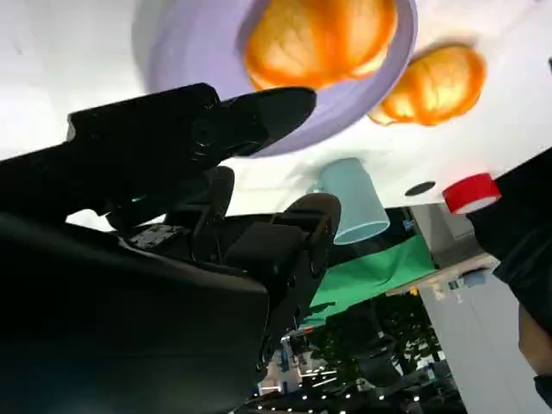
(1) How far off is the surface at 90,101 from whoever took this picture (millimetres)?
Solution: 244
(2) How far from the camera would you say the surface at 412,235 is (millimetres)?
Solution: 1115
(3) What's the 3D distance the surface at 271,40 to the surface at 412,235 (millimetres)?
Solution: 1040
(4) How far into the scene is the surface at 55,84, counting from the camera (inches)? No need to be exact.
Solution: 9
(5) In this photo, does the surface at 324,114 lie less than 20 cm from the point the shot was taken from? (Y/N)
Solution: N
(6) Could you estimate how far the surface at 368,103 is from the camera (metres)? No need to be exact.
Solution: 0.29
